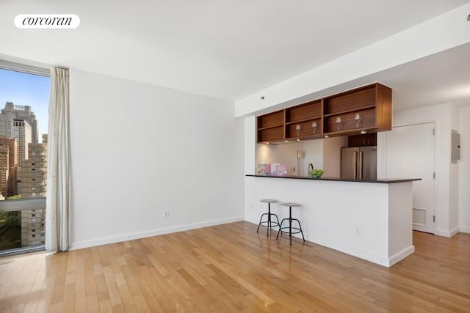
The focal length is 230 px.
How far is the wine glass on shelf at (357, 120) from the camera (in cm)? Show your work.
Endpoints: (357, 112), (357, 128)
Actual size ≈ 23.6 cm
Size in pixels = 128 - 112 = 16 px
Depth = focal length · actual size / size in pixels = 230 · 23.6 / 16 = 339.2 cm
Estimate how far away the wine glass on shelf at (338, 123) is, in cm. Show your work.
Endpoints: (338, 116), (338, 131)
Actual size ≈ 24.0 cm
Size in pixels = 131 - 116 = 15 px
Depth = focal length · actual size / size in pixels = 230 · 24.0 / 15 = 368.0 cm
